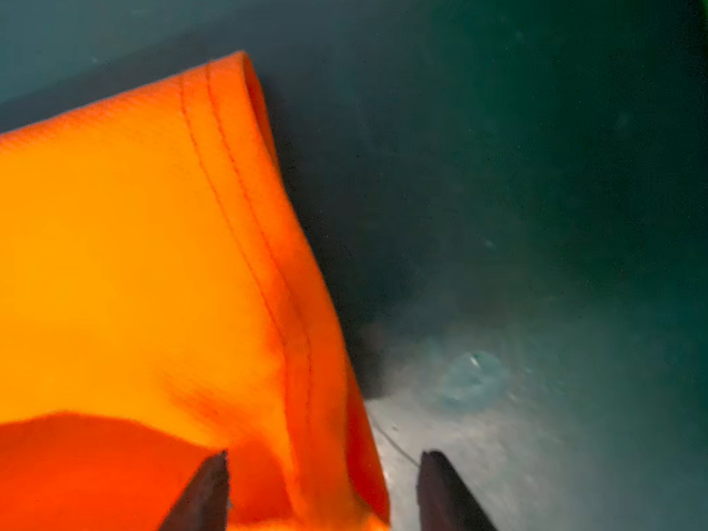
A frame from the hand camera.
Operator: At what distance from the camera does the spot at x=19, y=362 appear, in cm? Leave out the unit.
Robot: 11.8
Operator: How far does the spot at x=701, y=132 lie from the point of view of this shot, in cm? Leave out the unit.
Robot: 11.3
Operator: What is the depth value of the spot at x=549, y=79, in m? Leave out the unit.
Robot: 0.110
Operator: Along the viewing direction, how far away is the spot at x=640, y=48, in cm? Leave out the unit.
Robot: 10.9
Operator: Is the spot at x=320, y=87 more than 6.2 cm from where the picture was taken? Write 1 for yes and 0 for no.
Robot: 1
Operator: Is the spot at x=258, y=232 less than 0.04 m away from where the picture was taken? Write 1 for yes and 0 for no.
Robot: 0
